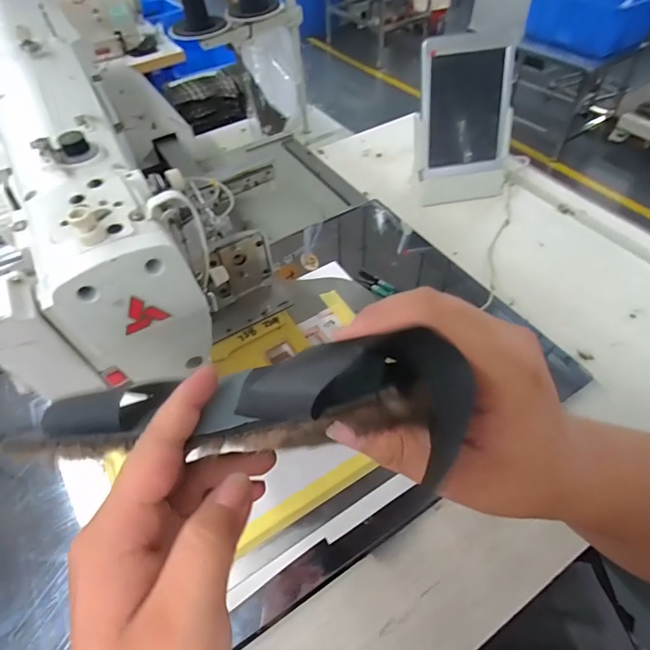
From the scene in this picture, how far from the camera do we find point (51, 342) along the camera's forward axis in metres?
0.313

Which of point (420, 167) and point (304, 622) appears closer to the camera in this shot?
point (304, 622)

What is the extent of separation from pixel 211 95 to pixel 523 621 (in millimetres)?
1704

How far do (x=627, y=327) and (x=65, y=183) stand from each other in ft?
2.246

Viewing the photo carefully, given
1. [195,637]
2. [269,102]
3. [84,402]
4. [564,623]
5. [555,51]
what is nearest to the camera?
[195,637]

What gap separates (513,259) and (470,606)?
492 millimetres

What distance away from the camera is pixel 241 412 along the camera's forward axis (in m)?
0.193

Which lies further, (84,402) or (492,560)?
(492,560)

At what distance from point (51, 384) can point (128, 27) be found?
1.814 meters

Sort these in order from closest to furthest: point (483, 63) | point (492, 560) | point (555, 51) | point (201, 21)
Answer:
point (492, 560)
point (483, 63)
point (201, 21)
point (555, 51)

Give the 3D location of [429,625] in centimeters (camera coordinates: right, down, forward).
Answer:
(9.6, 27.6, 37.4)

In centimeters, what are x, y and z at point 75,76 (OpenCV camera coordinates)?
(-31.5, -31.3, 51.3)

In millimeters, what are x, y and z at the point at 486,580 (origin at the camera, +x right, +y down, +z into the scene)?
(156, 246, 392)

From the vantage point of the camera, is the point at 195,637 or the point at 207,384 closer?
the point at 195,637

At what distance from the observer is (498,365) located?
16.8 cm

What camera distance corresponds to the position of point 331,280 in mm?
622

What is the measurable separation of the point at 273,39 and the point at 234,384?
1009 mm

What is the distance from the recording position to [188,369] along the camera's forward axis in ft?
1.352

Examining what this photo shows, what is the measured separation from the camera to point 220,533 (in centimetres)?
16.2

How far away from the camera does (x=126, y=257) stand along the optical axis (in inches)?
11.71

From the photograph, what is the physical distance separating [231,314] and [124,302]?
0.807ft

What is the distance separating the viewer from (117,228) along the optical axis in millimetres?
308

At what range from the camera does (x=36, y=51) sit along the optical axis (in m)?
0.542
